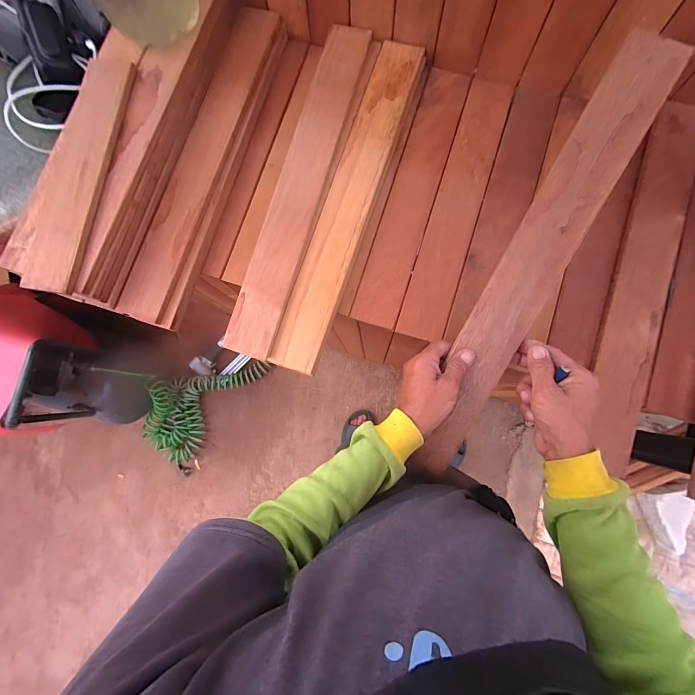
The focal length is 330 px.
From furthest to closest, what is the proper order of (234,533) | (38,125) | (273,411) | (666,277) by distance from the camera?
(273,411) → (38,125) → (666,277) → (234,533)

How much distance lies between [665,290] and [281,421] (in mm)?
1157

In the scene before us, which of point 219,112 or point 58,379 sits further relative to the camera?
point 58,379

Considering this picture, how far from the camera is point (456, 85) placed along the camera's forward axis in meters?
0.517

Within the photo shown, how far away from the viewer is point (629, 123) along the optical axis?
0.346 meters

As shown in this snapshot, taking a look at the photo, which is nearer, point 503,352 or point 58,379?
point 503,352

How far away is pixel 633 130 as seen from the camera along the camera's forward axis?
0.345 m

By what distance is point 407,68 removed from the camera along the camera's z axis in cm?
49.8

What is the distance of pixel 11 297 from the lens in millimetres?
978

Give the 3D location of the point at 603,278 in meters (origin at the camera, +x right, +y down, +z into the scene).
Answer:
(0.352, -0.095, 0.459)

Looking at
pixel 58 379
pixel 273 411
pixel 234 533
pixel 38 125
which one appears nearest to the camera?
pixel 234 533

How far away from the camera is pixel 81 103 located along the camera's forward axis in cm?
44.8

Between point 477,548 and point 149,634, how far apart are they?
23.2 centimetres

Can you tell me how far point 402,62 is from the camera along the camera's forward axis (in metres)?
0.499

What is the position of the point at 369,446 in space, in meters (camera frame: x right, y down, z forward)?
(0.023, 0.104, 0.350)

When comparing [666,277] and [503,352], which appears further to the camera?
[666,277]

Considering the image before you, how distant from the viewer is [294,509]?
0.323 metres

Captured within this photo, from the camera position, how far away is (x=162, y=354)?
1.262 metres

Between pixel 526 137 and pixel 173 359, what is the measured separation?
4.229ft

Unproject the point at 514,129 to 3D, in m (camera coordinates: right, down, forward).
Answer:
(0.250, -0.328, 0.502)

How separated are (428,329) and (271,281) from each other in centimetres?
22.8

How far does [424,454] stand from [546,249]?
275mm

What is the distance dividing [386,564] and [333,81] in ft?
1.987
